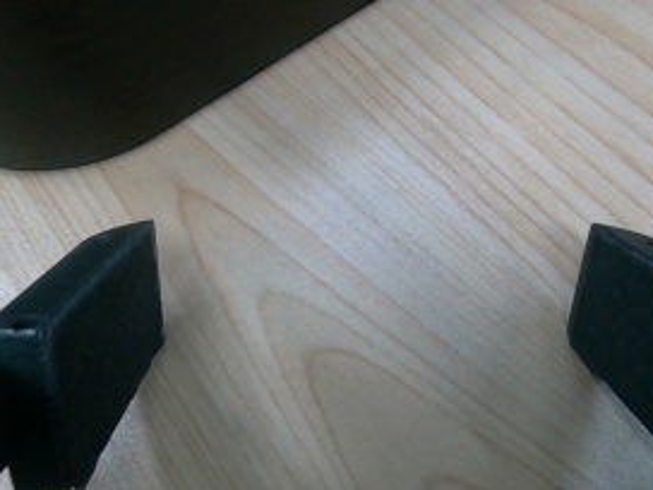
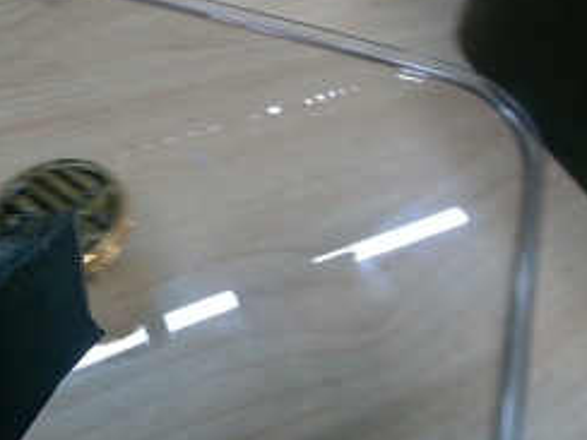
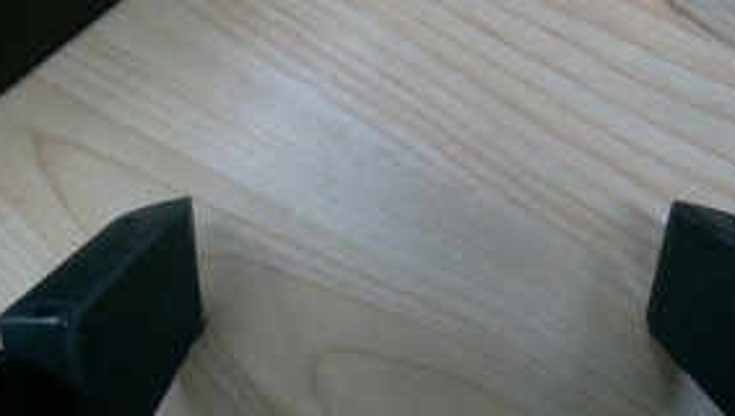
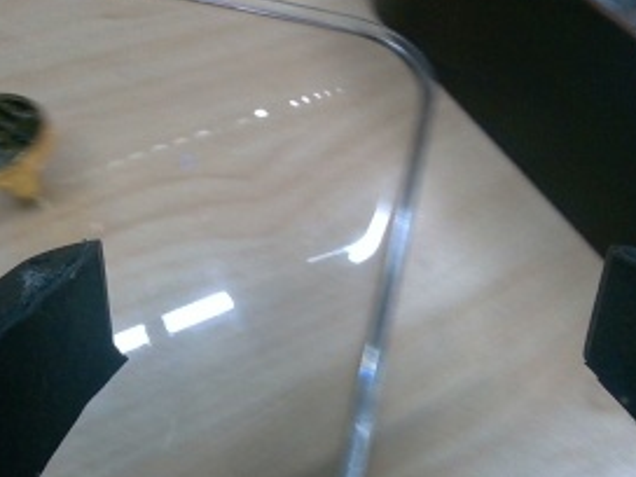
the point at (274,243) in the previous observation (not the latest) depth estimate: 107 mm
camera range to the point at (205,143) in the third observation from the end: 184 mm
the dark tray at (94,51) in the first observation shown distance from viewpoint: 93 mm
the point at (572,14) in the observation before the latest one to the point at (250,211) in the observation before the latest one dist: 89 mm
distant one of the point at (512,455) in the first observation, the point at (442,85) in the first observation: The point at (442,85) in the first observation
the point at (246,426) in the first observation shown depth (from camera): 93 mm
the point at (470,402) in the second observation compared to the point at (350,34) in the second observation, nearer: The point at (470,402) in the second observation
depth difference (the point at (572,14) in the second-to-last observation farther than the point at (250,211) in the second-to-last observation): 24 mm
